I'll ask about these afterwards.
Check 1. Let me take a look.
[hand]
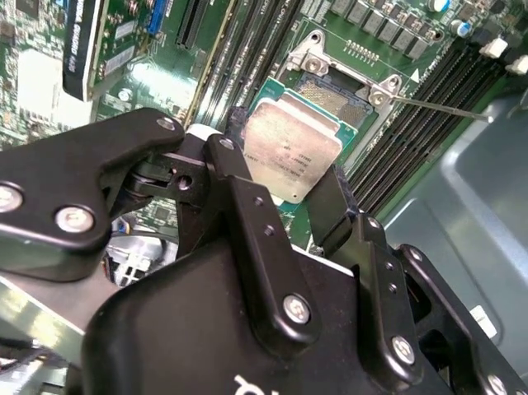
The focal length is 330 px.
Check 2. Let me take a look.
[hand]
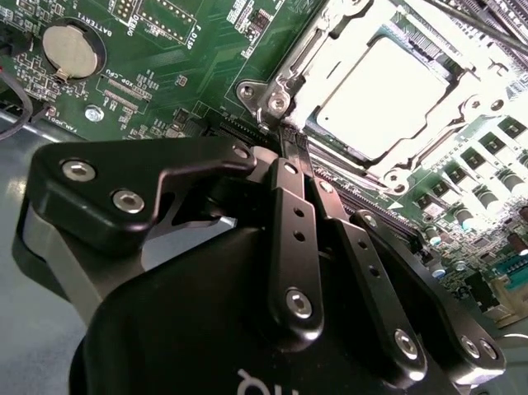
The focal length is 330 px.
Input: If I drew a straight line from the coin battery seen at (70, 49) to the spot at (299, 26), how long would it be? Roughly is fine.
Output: 88 mm.
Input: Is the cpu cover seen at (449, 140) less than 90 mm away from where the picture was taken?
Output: No.
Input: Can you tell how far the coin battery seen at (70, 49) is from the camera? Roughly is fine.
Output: 124 mm.
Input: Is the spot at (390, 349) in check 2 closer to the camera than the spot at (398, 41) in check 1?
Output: Yes.
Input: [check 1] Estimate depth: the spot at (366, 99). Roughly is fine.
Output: 205 mm.
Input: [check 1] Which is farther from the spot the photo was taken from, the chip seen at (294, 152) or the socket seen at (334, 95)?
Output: The socket.
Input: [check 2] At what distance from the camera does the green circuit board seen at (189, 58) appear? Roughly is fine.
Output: 131 mm.
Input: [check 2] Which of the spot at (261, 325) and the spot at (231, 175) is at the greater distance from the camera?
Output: The spot at (231, 175).
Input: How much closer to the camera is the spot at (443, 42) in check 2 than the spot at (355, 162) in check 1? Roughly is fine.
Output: 109 mm.
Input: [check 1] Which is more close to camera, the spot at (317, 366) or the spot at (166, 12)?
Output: The spot at (317, 366).
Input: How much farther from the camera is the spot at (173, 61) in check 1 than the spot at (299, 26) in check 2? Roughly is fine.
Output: 74 mm.
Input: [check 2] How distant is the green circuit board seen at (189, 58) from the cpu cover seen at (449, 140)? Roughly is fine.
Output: 121 mm.
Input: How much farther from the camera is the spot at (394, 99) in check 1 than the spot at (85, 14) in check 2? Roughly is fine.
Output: 81 mm.
